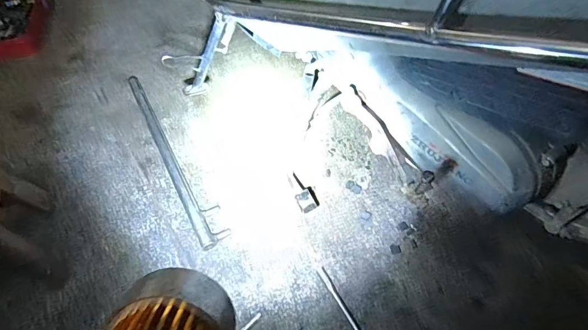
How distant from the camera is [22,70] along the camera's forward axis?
981 millimetres

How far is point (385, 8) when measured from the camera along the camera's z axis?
34.1 cm

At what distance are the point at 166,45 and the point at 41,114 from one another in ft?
1.173

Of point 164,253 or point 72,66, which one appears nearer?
point 164,253

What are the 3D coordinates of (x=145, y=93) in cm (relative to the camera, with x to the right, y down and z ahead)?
(-35.9, -17.5, 93.0)

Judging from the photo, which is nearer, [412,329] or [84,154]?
[412,329]

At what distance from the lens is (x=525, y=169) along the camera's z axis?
417mm

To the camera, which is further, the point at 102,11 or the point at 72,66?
the point at 102,11

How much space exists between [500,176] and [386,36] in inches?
8.49

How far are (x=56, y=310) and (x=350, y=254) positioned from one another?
0.494m

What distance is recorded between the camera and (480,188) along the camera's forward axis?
43.9cm

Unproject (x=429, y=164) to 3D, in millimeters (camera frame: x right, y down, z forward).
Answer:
(167, -1, 471)

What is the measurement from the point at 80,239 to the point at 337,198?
1.575 feet

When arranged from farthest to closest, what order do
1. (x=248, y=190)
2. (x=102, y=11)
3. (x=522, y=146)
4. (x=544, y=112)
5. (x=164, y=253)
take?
(x=102, y=11) → (x=248, y=190) → (x=164, y=253) → (x=522, y=146) → (x=544, y=112)

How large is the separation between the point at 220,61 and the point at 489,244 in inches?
30.03

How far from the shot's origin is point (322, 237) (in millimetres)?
702

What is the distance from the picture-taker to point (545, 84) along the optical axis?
32.1cm

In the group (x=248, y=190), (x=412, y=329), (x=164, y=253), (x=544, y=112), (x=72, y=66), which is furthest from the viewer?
(x=72, y=66)

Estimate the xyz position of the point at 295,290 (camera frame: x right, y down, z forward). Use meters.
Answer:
(0.002, 0.211, 0.644)

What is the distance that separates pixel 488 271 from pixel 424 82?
42.4 cm

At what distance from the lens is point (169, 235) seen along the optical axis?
705mm

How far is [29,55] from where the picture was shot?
1.018 metres

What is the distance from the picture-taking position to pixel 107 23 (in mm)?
1115
